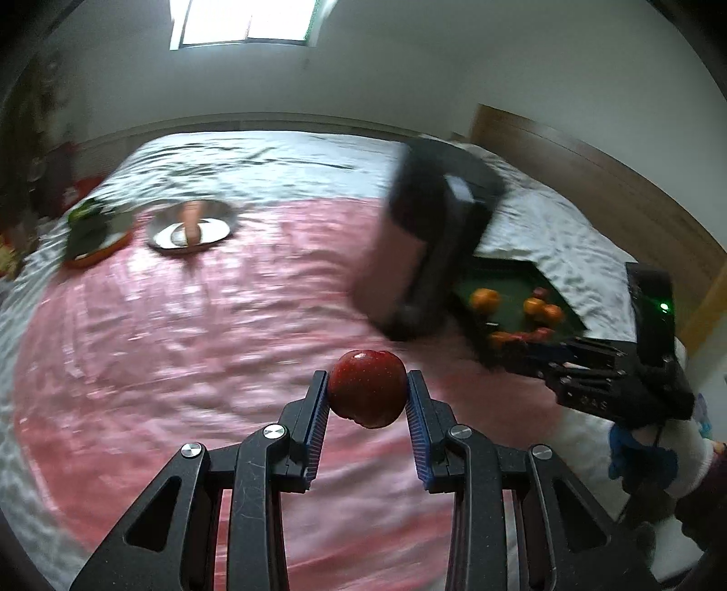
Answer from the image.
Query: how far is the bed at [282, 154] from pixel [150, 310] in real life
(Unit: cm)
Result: About 77.5 centimeters
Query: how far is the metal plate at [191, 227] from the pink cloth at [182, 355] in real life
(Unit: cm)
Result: About 22.9 centimeters
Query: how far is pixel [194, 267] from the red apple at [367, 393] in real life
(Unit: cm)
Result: About 35.8 centimeters
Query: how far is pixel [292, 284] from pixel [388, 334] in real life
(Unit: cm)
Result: About 14.2 centimeters
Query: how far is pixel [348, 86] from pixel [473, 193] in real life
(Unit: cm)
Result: About 194.8 centimeters
